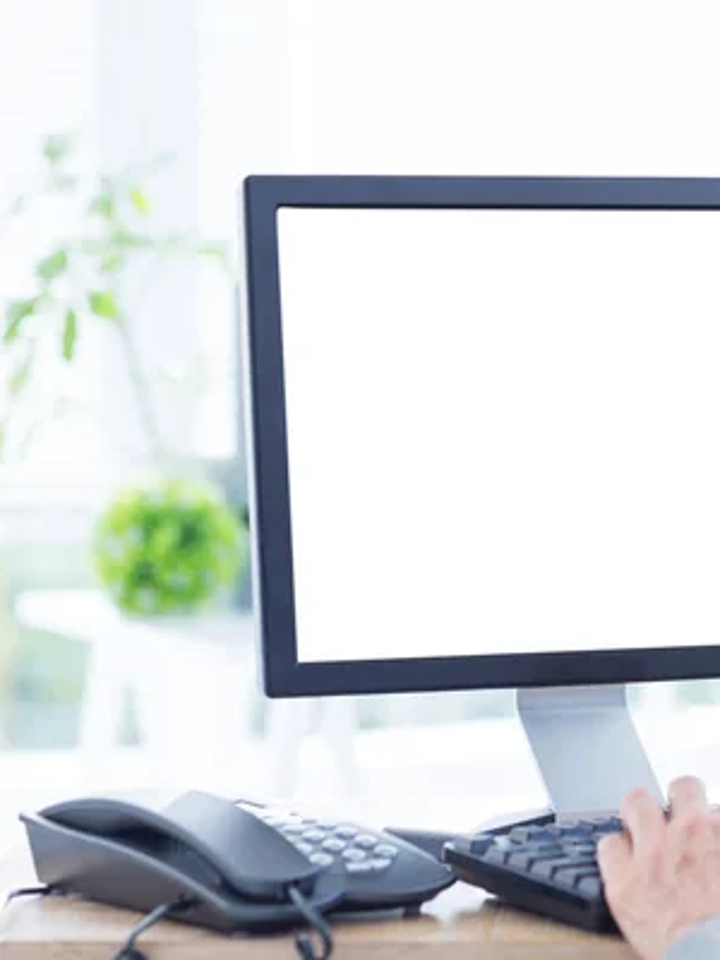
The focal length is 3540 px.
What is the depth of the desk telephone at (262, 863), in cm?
204.5
